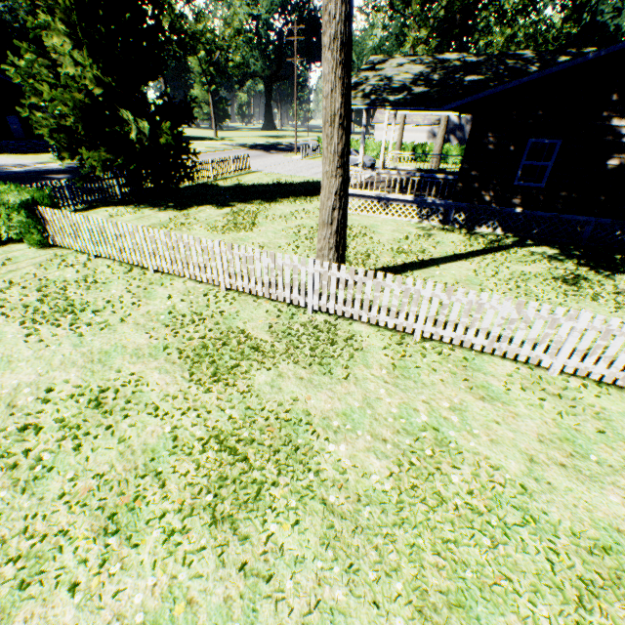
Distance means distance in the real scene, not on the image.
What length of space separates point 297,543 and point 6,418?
4759 mm

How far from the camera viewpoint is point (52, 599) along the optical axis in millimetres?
3012

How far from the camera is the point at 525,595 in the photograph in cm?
313

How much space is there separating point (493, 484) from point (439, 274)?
21.9 ft

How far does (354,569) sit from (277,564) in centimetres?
81

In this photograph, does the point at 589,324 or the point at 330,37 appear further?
the point at 330,37

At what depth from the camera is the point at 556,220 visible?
488 inches

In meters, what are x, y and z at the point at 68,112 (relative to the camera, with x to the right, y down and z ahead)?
(-9.68, -7.93, 12.41)

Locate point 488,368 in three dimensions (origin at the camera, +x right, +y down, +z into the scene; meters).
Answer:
(3.38, 1.08, 6.00)

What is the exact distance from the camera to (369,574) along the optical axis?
320 cm

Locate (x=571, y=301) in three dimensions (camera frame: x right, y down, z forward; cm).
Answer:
(696, -30, 839)

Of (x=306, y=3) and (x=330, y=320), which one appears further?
(x=306, y=3)

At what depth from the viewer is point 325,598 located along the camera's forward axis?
3.07m

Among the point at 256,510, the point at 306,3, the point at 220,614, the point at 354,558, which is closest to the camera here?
the point at 220,614

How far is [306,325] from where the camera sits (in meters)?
6.99

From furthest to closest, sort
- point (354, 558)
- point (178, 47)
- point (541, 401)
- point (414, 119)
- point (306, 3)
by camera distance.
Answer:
1. point (306, 3)
2. point (414, 119)
3. point (178, 47)
4. point (541, 401)
5. point (354, 558)

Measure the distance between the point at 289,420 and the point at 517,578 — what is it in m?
3.13

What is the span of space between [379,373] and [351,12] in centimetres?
665

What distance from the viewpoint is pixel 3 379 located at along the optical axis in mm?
5426

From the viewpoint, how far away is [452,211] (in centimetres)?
1366

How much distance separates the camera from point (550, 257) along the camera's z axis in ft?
36.5

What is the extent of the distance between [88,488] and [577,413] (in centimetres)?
727

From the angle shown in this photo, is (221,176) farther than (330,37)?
Yes
